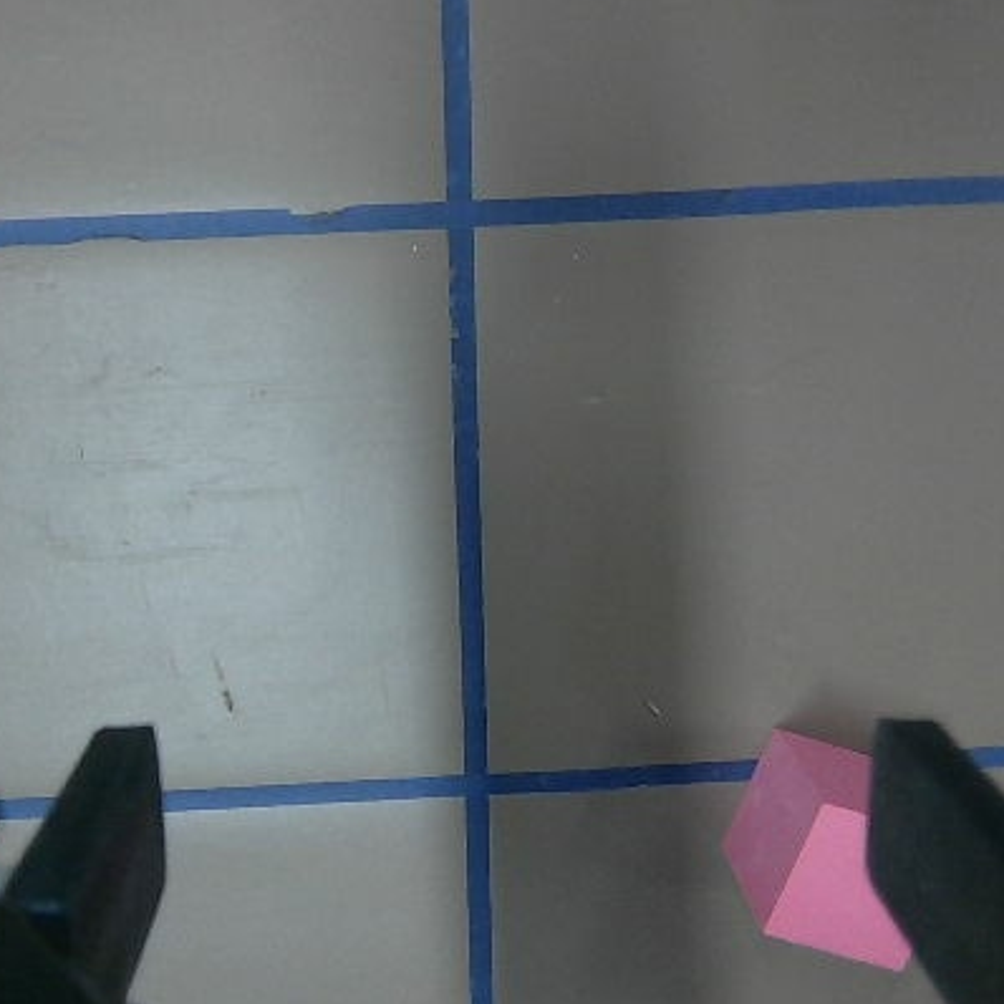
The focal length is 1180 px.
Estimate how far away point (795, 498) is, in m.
0.472
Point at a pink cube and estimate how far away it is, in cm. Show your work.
Pixel: (798, 836)
Edges: (780, 729), (828, 951)
Size in the image = sqrt((828 - 780)^2 + (951 - 729)^2) = 227 px
Actual size ≈ 8.6 cm
Depth = focal length * actual size / size in the image = 1180 * 8.6 / 227 = 44.7 cm
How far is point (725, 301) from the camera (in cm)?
45.1
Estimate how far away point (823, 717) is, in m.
0.496
